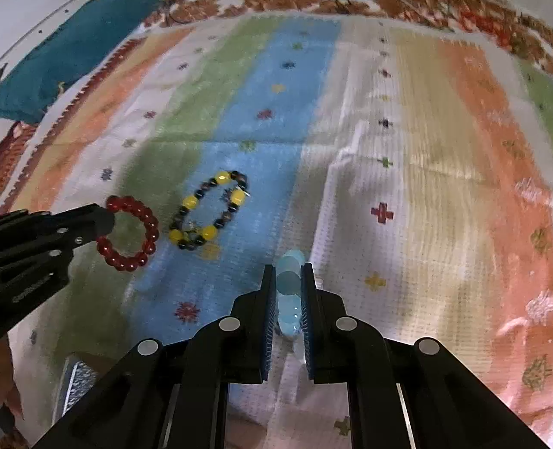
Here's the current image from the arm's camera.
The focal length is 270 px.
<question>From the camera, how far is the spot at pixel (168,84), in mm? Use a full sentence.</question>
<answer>The z-distance from the camera to the spot at pixel (168,84) is 367 mm.</answer>
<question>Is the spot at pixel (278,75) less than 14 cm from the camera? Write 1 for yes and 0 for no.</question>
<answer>0</answer>
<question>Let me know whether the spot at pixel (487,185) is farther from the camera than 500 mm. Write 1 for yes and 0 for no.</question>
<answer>0</answer>
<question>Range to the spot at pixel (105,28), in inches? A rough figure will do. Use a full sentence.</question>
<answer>From the lens, the spot at pixel (105,28) is about 19 in away.</answer>
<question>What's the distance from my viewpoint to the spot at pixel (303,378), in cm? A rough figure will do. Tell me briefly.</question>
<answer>The spot at pixel (303,378) sits 17 cm from the camera.</answer>
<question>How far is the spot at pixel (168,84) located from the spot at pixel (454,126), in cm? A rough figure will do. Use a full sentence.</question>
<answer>The spot at pixel (168,84) and the spot at pixel (454,126) sit about 43 cm from each other.</answer>
